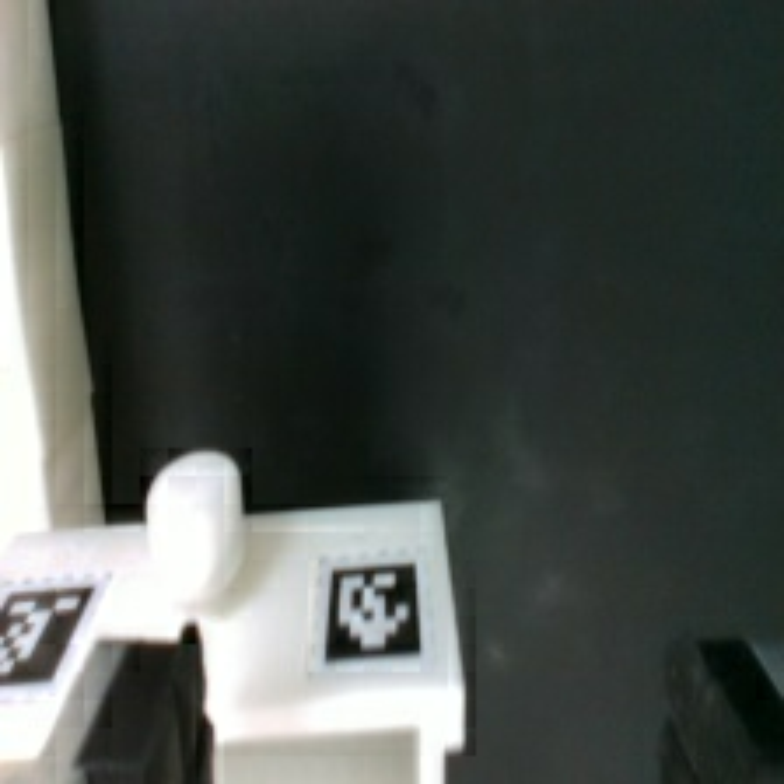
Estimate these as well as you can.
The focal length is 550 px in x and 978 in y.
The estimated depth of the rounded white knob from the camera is 11.8 cm.
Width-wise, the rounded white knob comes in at 2.0 cm.
